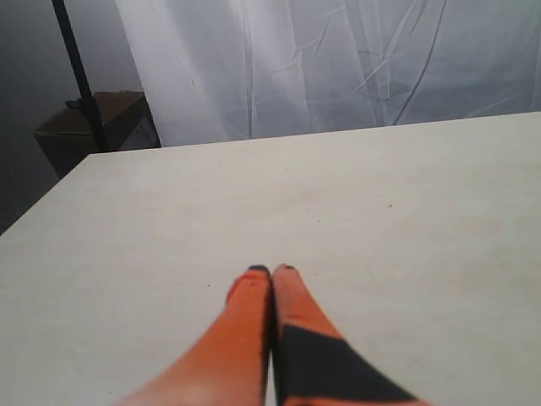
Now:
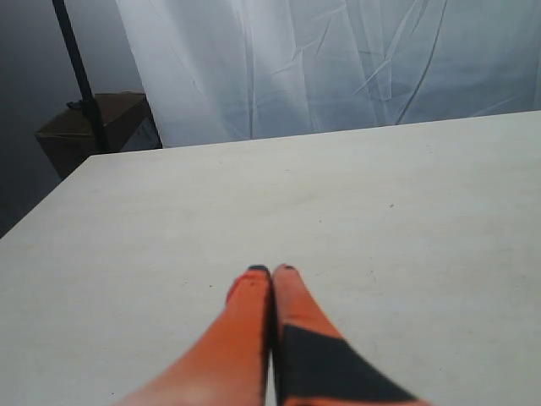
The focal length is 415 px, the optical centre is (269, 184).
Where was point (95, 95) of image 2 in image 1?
[94, 93]
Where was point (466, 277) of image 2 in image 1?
[464, 278]
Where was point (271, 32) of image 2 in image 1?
[270, 31]
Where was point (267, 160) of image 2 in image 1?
[266, 159]
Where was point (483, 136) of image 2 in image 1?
[482, 136]
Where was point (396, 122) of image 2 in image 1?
[395, 121]
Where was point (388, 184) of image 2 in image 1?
[387, 184]
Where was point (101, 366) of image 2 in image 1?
[100, 366]
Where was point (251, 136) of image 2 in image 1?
[250, 135]
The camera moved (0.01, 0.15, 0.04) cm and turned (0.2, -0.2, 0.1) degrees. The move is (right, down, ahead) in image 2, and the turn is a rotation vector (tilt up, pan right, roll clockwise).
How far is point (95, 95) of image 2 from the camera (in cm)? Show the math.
Same point in image 1: (94, 93)
Lens distortion: small
Corrected for the turn = (94, 93) rotated by (-0.2, 0.2, -0.1) degrees = (96, 95)
Disparity in x = 96 - 95 = 1 px, too small to triangulate
Estimated depth ~ 102.6 cm
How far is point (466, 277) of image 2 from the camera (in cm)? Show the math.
Same point in image 1: (464, 278)
Lens distortion: small
Corrected for the turn = (464, 278) rotated by (-0.2, 0.2, -0.1) degrees = (466, 279)
Disparity in y = 279 - 277 = 2 px, too small to triangulate
Estimated depth ~ 36.5 cm
